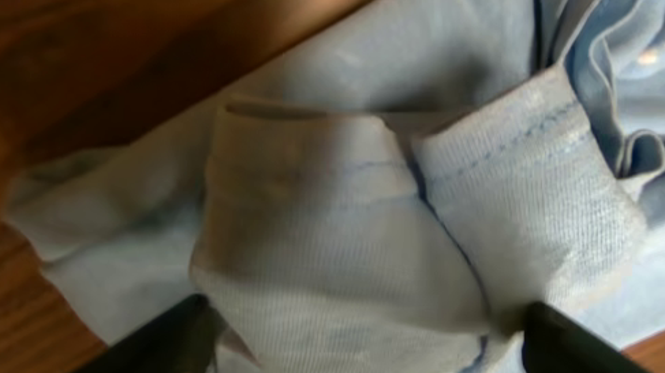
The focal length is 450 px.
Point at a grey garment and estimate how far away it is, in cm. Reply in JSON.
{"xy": [432, 156], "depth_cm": 9.4}
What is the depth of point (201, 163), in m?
0.10
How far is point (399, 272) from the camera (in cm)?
9.3
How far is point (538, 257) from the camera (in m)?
0.10
